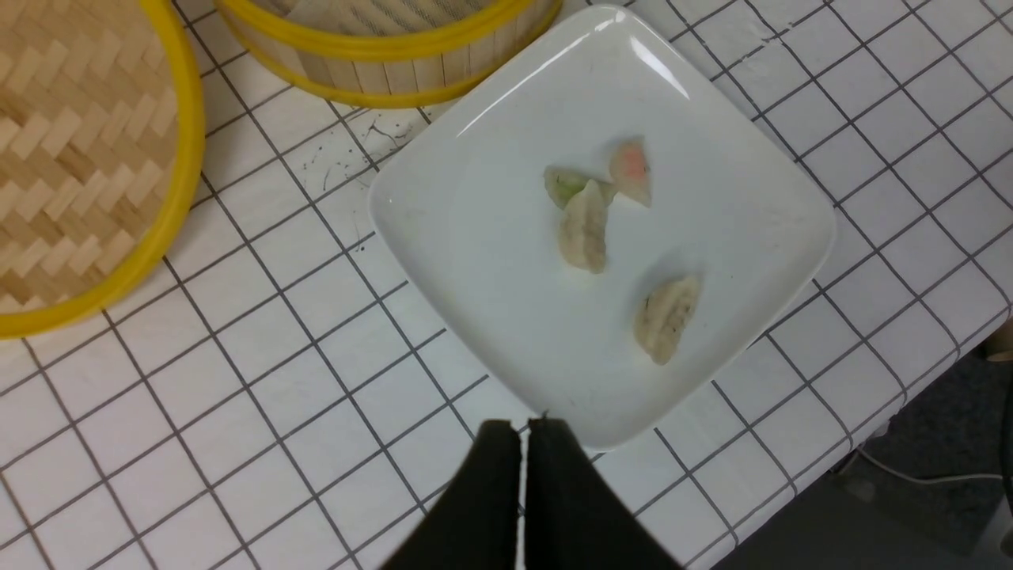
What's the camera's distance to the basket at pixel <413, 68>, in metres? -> 0.436 metres.
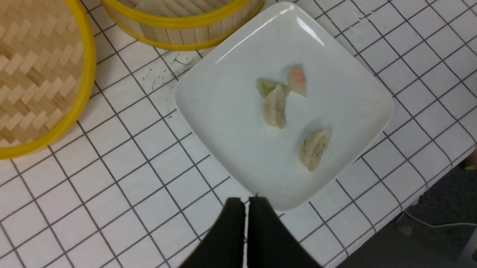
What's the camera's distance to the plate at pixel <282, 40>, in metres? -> 0.481 metres.
